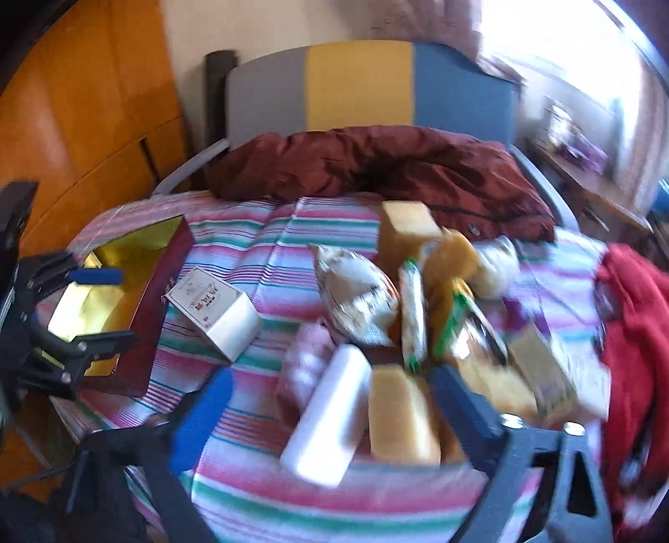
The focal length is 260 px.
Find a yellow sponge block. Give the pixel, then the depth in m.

x=401, y=413, 0.14 m

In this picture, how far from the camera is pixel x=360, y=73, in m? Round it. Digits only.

0.64

